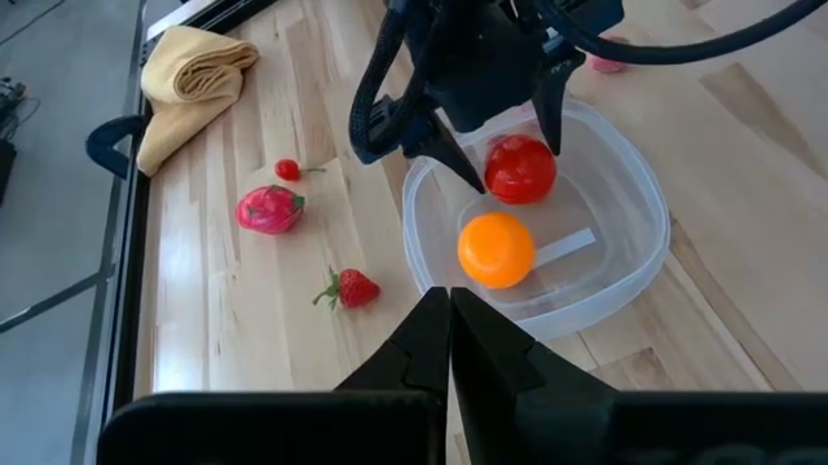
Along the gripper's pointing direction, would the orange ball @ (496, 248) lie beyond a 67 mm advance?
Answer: yes
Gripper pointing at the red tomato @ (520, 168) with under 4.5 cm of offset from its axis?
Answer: no
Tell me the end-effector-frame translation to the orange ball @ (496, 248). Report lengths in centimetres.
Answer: 4.2 cm to the right / 4.9 cm down / 16.6 cm forward
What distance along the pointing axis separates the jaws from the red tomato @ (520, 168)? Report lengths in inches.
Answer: approx. 8.0 in
